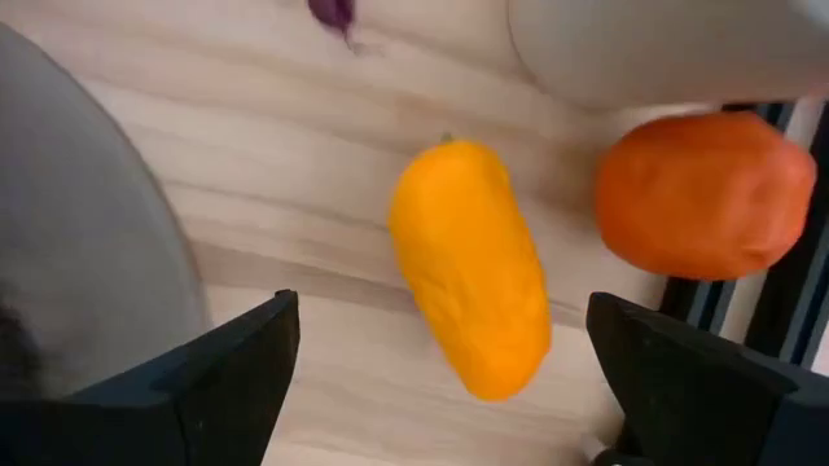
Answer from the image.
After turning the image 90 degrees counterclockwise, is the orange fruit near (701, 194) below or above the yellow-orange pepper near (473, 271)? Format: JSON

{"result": "above"}

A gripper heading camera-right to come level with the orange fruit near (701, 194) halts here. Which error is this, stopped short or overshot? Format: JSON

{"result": "stopped short"}

